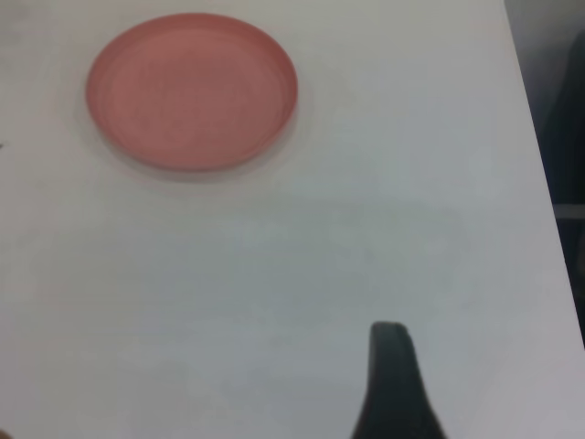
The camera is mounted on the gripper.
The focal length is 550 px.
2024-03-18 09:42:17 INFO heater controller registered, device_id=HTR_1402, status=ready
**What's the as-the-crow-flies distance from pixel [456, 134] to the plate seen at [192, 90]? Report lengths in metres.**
0.269

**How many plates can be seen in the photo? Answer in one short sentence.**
There is one plate.

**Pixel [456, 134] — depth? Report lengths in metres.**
0.559

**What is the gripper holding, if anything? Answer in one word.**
Nothing

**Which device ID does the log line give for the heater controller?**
HTR_1402

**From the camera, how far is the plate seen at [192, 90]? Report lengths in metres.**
0.566

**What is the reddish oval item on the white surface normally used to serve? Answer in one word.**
Food

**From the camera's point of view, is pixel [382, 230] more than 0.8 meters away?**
No.

